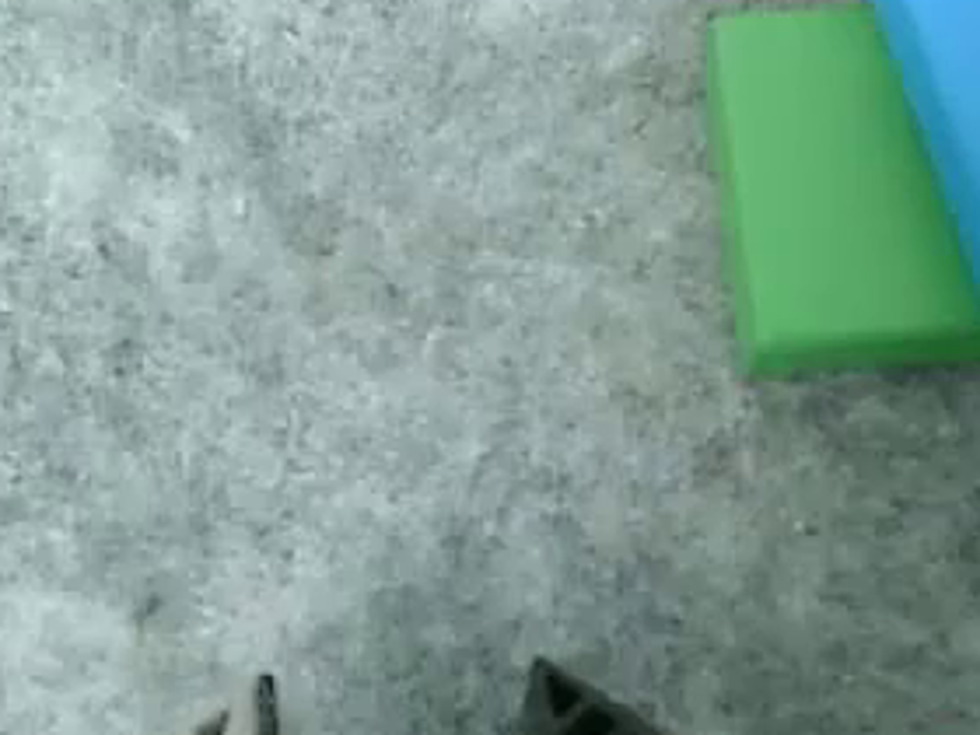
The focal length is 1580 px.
Would the green square get closer to the centre if the camera's view shifted left?
a. no
b. yes
Answer: a
Counting pixel columns from the left edge, does the green square come after the middle column?
a. no
b. yes
Answer: b
